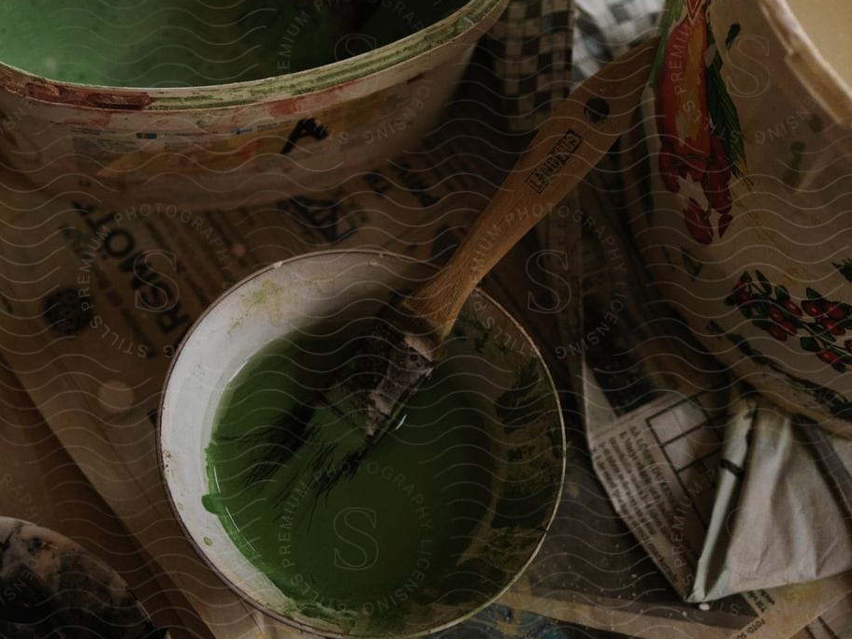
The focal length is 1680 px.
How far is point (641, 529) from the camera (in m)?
0.538
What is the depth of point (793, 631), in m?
0.530
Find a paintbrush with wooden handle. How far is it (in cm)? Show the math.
Pixel: (469, 264)
Opposite edges: (310, 462), (651, 37)
Apparent size = sqrt((651 - 310)^2 + (462 - 37)^2) = 545 px
True size ≈ 17.3 cm
Depth = focal length * true size / apparent size = 1680 * 17.3 / 545 = 53.3 cm
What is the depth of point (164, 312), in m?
0.586
